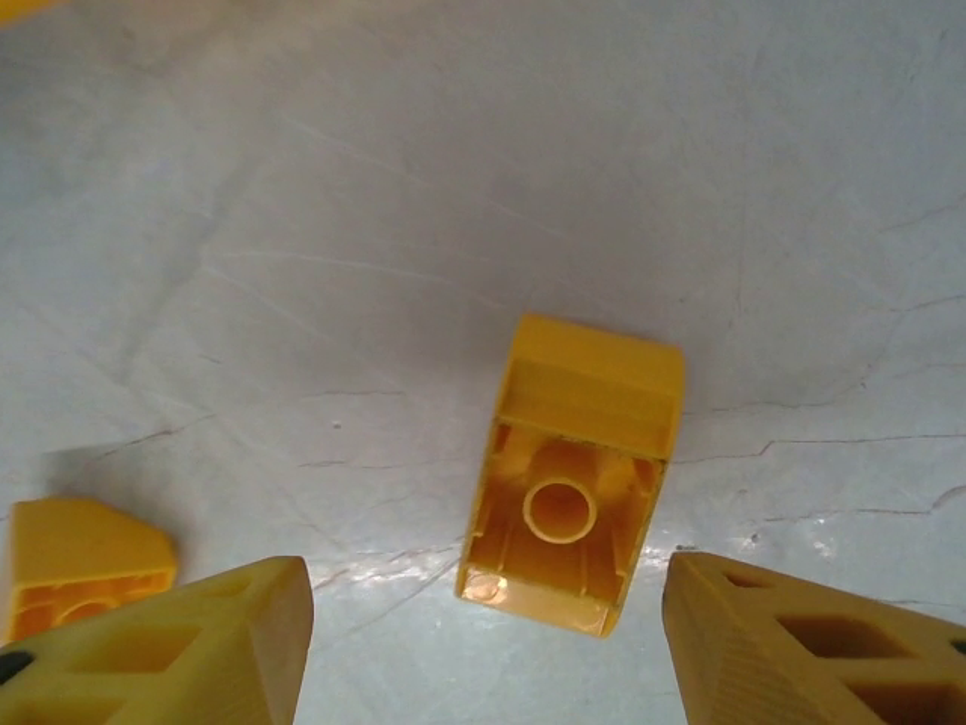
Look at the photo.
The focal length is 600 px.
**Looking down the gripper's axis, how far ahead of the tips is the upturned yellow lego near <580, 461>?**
Around 2 centimetres to go.

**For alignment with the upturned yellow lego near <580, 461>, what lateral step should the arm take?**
Estimate: 2 centimetres right.

